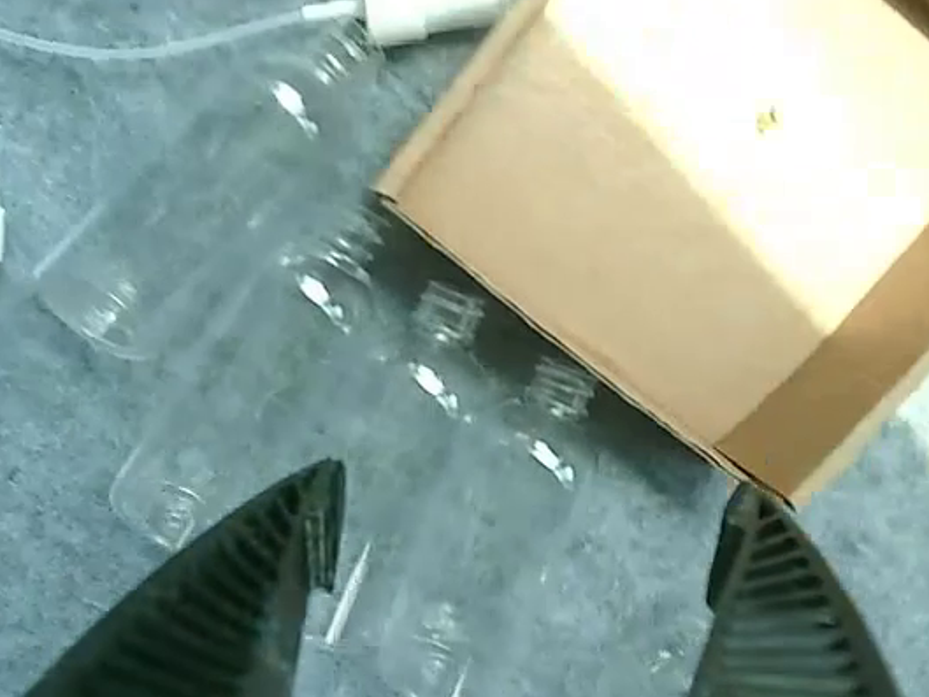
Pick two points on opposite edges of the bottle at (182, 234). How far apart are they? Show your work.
Real size ≈ 11.3 cm
Edges: (69, 326), (354, 95)
Apparent size = sqrt((354 - 69)^2 + (326 - 95)^2) = 367 px
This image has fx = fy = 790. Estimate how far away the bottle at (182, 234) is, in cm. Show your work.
Depth = focal length * real size / apparent size = 790 * 11.3 / 367 = 24.3 cm
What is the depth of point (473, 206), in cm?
24.1
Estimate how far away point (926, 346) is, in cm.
21.3
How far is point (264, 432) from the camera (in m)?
0.253
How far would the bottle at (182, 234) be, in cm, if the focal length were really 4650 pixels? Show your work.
Depth = focal length * real size / apparent size = 4650 * 11.3 / 367 = 143.2 cm
